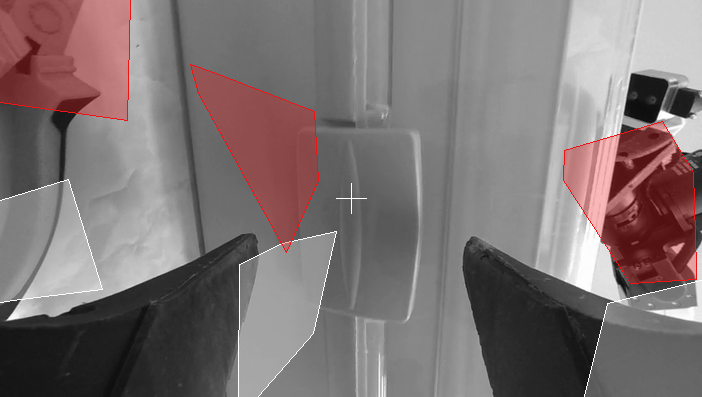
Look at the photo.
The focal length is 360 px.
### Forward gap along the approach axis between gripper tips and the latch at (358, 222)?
1.4 cm.

